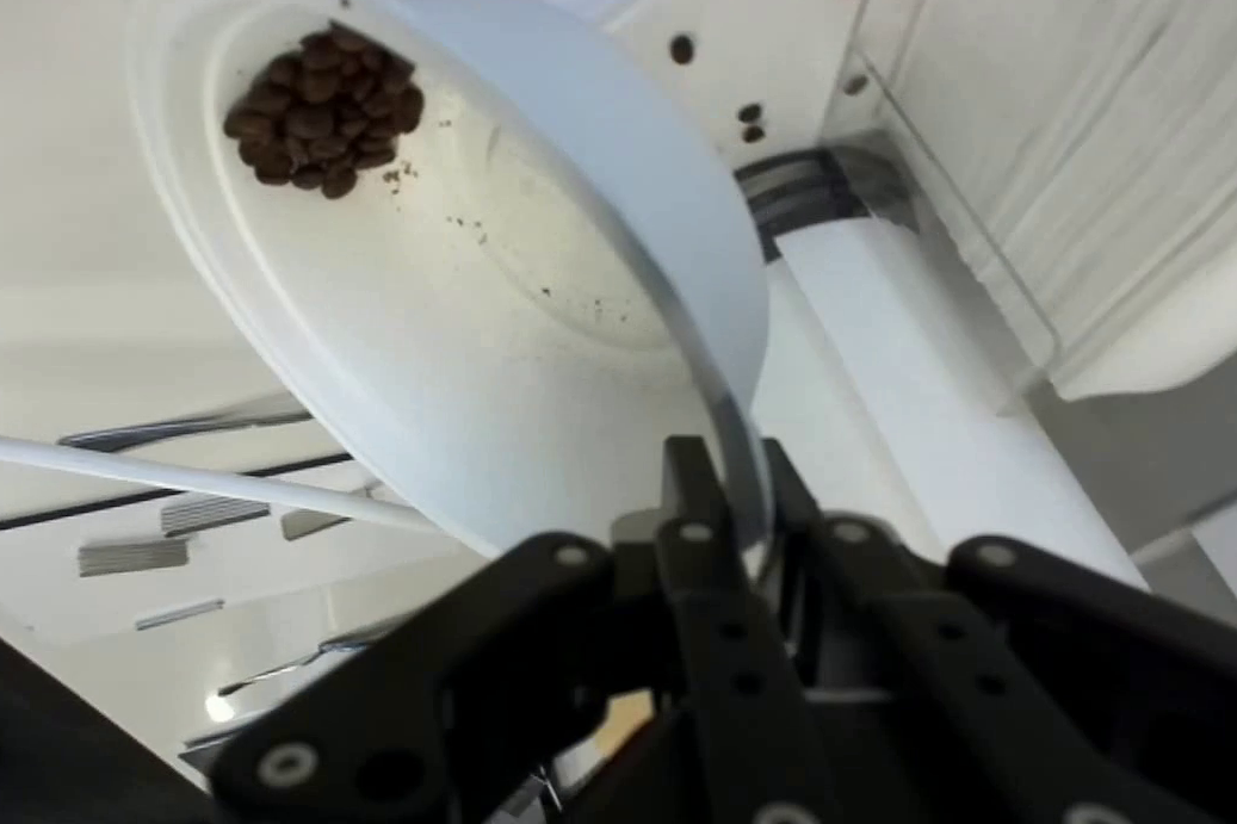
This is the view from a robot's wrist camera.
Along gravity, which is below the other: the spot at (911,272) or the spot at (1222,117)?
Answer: spot at (911,272)
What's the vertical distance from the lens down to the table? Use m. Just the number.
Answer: 0.255
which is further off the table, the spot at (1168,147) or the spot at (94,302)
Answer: spot at (1168,147)
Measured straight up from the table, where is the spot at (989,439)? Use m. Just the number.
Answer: 0.160
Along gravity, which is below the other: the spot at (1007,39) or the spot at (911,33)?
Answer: spot at (911,33)
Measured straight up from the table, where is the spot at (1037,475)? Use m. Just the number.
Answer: 0.180
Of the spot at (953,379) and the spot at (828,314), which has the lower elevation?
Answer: spot at (828,314)
